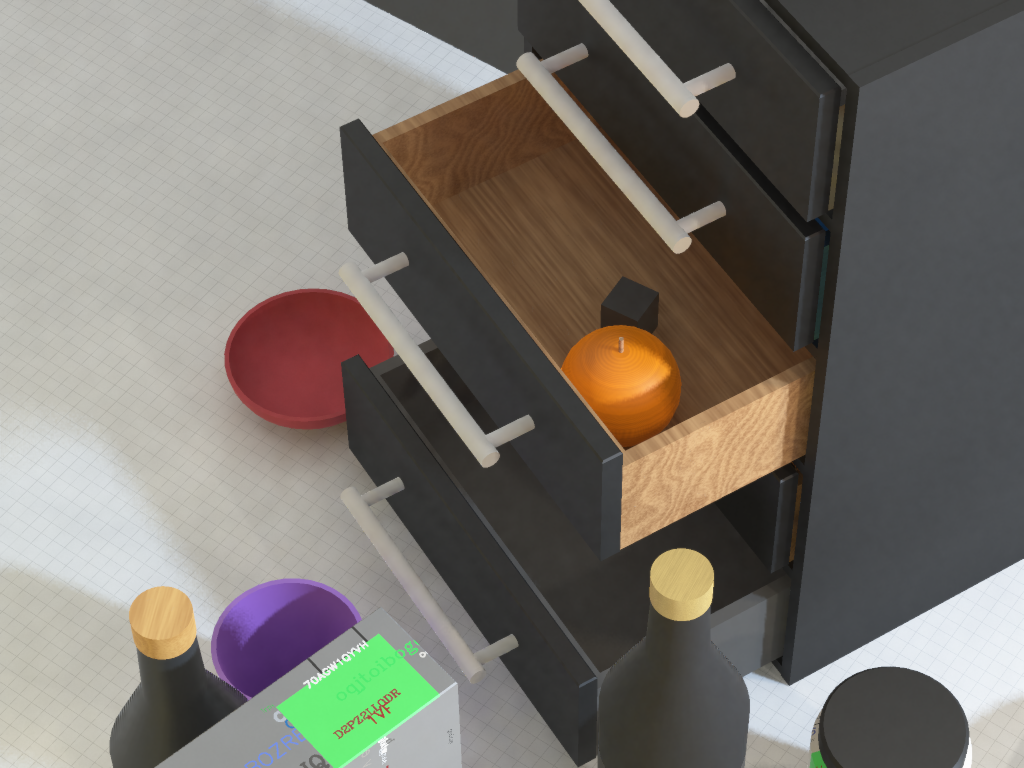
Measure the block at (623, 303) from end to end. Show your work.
Physical size ≈ 3.0 cm
Edge pixels: (603, 301), (658, 307)
Apparent size = √((658 - 603)² + (307 - 301)²) = 55 px
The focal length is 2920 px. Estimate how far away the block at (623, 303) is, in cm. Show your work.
Distance from the camera = focal length × physical size / apparent size = 2920 × 3.0 / 55 = 159.3 cm
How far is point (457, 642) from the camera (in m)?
1.641
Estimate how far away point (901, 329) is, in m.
1.467
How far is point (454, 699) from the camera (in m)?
1.356
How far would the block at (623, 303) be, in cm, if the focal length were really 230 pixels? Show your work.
Distance from the camera = focal length × physical size / apparent size = 230 × 3.0 / 55 = 12.5 cm
